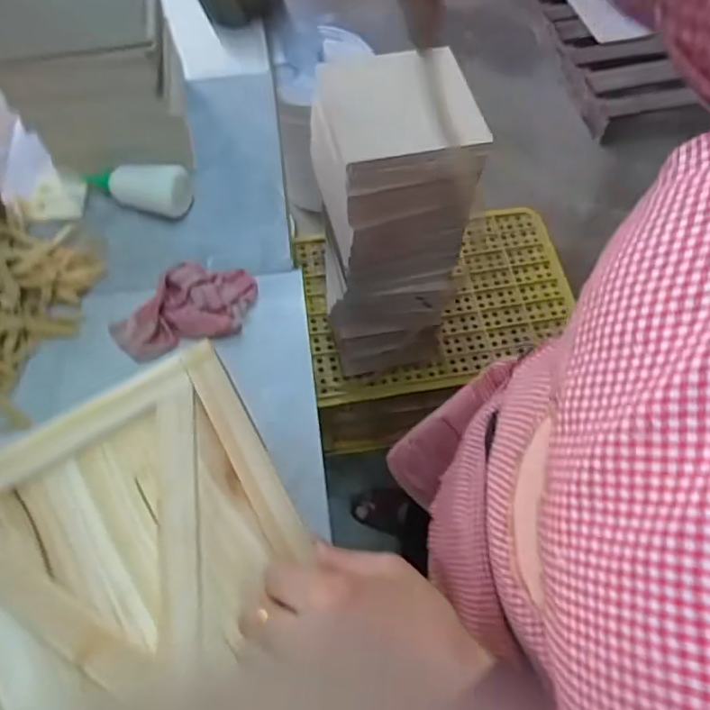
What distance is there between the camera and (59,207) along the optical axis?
0.782 m

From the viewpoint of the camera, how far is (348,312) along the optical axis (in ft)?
2.960

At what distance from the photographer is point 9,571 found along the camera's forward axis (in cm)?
35.5

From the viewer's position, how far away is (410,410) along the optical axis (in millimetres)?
1162

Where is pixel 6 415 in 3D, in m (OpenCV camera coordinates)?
(-0.394, 0.069, 0.643)

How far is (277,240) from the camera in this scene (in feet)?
2.500

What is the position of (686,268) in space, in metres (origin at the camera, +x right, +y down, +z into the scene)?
(0.099, -0.026, 0.170)

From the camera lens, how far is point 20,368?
2.183ft

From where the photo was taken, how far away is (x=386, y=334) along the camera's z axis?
98.3 cm

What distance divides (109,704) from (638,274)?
1.142 ft

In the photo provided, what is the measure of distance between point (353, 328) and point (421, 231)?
0.232m

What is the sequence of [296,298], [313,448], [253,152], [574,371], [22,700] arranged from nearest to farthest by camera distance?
1. [574,371]
2. [22,700]
3. [313,448]
4. [296,298]
5. [253,152]

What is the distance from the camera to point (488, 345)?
1140 millimetres

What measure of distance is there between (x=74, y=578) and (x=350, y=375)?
2.535 feet

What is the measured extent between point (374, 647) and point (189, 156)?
0.712 m

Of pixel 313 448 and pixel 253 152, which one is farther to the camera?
pixel 253 152

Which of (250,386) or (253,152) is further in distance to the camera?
(253,152)

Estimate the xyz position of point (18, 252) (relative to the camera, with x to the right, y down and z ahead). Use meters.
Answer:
(-0.419, -0.127, 0.707)

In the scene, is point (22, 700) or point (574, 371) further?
point (22, 700)

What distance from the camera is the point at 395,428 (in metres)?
1.251

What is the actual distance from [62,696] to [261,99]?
71.7 centimetres

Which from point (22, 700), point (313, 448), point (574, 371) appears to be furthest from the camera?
point (313, 448)

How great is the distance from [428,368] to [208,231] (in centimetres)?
52.1
